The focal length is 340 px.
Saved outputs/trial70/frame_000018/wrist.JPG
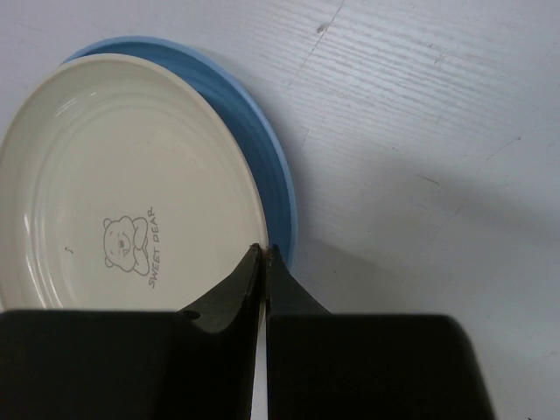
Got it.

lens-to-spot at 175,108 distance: 173 millimeters
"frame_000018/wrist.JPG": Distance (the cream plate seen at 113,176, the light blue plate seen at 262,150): 91 millimeters
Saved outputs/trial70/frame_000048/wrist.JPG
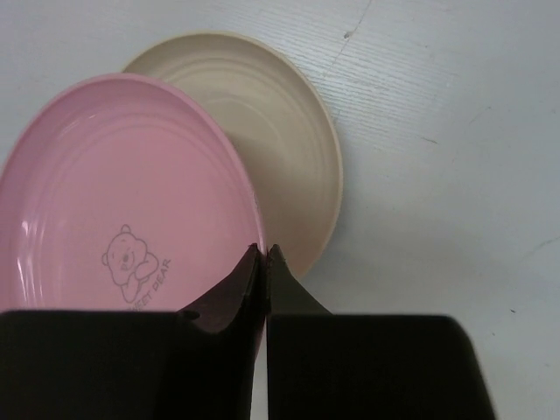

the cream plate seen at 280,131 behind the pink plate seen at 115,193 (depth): 67 millimeters
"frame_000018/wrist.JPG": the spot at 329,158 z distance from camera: 191 millimeters
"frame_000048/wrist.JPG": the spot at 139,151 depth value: 186 millimeters
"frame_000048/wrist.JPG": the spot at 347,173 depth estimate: 261 millimeters
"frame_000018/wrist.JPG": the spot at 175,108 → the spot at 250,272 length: 105 millimeters
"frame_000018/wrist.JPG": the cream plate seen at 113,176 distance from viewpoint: 201 millimeters
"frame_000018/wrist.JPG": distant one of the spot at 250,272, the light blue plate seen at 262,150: the light blue plate seen at 262,150
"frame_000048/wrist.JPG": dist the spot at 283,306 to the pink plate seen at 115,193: 152 millimeters
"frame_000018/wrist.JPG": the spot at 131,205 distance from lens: 200 millimeters
